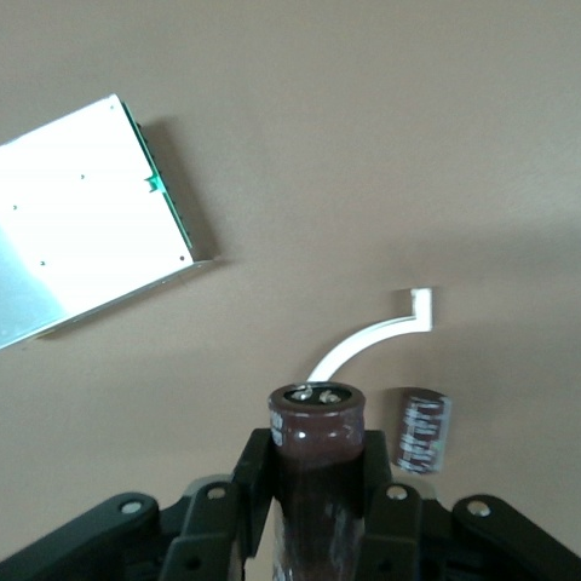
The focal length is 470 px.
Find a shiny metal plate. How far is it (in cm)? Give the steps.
Pixel: (69, 226)
Edges: (16, 139), (93, 312)
Apparent span = √((93 − 16)² + (312 − 139)²) = 189 px
Physical span ≈ 10.0 cm
Depth = focal length × physical span / apparent span = 470 × 10.0 / 189 = 24.9 cm
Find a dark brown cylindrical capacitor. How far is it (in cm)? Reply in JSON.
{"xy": [316, 418], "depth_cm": 13.1}
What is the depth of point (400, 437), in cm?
28.9
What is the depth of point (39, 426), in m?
0.309
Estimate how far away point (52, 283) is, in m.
0.259
